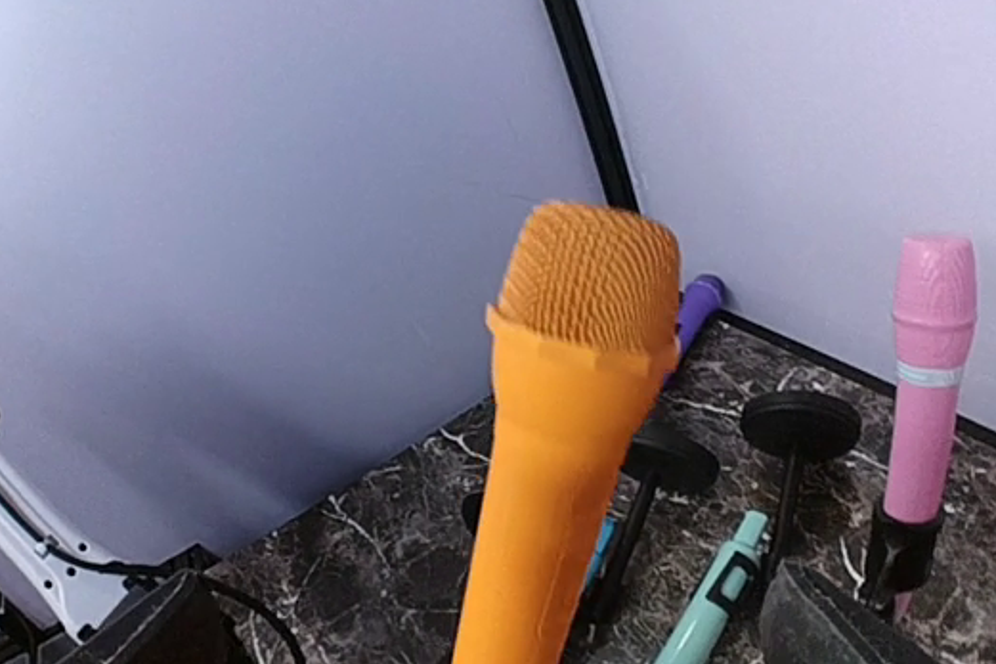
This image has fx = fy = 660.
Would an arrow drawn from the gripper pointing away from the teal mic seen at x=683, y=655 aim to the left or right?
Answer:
left
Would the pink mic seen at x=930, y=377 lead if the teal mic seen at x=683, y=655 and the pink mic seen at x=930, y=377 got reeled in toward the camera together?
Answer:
yes
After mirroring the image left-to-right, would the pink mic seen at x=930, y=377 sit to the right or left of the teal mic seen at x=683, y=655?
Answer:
left
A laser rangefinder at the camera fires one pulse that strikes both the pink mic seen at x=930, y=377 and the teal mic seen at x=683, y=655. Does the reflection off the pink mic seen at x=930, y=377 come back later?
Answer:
no
